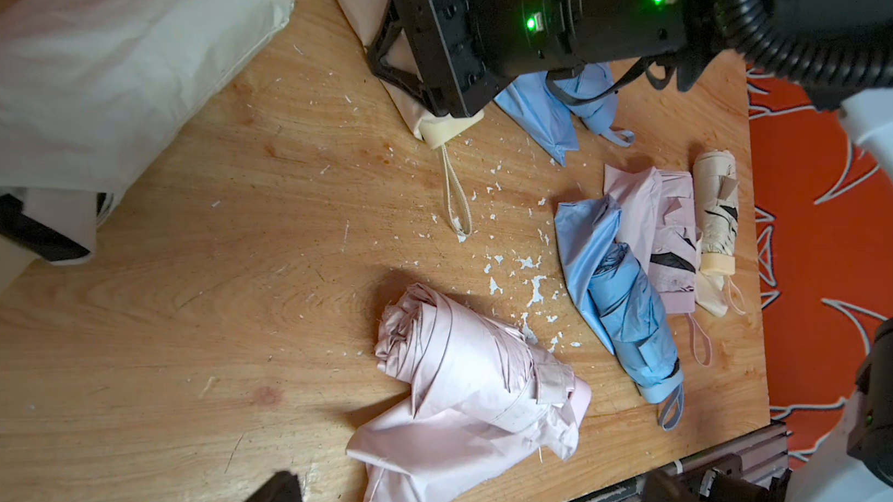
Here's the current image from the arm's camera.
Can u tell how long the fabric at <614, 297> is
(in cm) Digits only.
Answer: 22.9
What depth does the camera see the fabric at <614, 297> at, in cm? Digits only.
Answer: 35.1
